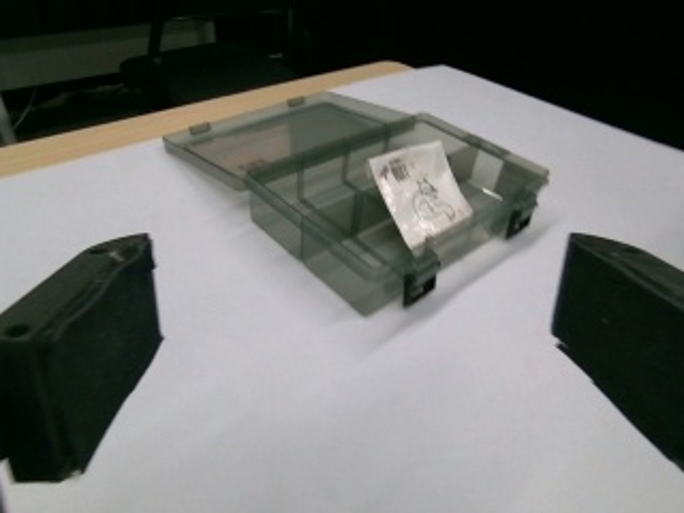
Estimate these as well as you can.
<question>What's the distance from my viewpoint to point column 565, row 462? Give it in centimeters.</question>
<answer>22.4 centimeters</answer>
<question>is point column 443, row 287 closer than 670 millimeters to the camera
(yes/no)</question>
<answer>yes</answer>
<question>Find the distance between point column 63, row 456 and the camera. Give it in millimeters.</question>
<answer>62 millimeters</answer>
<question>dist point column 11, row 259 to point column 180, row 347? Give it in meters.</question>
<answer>0.137 meters</answer>
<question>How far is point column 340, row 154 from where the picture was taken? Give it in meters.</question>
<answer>0.384 meters</answer>
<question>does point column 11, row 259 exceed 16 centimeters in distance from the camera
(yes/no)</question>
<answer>yes</answer>
